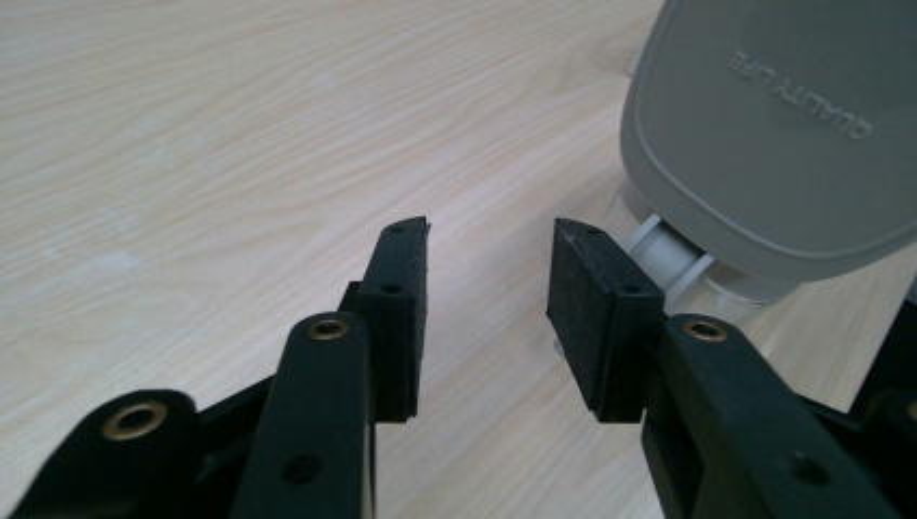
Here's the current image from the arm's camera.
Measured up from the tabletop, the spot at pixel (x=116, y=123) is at 0.0 centimetres.
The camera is 19.5 centimetres above the tabletop.
